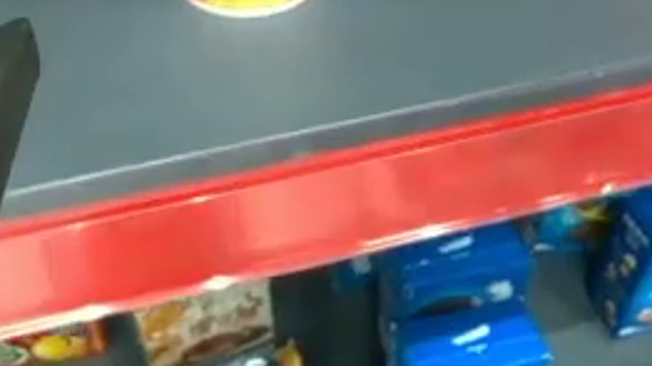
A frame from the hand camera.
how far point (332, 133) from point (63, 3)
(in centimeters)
13.3
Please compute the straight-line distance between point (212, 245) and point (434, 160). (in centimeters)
8.4
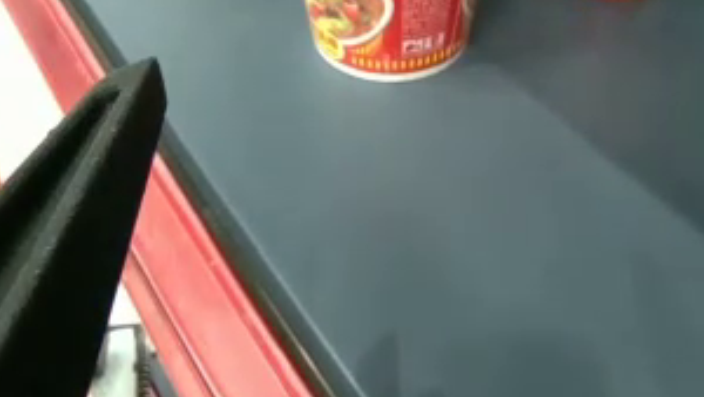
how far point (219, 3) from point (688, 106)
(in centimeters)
20.9
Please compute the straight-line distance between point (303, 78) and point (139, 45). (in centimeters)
7.4
